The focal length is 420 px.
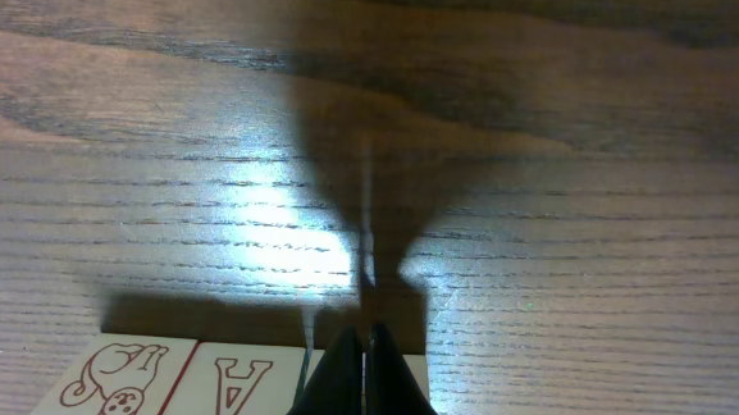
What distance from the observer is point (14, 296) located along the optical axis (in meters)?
0.11

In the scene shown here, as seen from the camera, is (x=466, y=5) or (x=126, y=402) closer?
(x=466, y=5)

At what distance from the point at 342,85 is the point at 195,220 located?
4.7 centimetres

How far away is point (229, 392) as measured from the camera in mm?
99

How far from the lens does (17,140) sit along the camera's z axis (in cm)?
8.8

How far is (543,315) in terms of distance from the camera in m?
0.10

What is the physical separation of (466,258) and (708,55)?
0.189 feet

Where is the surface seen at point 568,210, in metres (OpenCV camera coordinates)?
(0.042, 0.001, 0.089)

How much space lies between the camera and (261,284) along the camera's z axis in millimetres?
103

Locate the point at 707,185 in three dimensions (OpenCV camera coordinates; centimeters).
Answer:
(6.8, -0.5, 8.5)

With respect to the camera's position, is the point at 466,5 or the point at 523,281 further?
the point at 523,281

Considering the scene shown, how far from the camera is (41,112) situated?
84 millimetres

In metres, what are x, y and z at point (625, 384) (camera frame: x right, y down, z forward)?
(0.068, 0.047, 0.113)

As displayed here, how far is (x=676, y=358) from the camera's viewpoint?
0.11m

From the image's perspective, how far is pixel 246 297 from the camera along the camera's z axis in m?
0.10

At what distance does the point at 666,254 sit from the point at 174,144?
0.11 meters

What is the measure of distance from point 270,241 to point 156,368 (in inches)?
1.81

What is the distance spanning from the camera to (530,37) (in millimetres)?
74

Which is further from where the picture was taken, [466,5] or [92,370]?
[92,370]

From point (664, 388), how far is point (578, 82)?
0.293ft

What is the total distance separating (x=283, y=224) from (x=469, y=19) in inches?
2.23
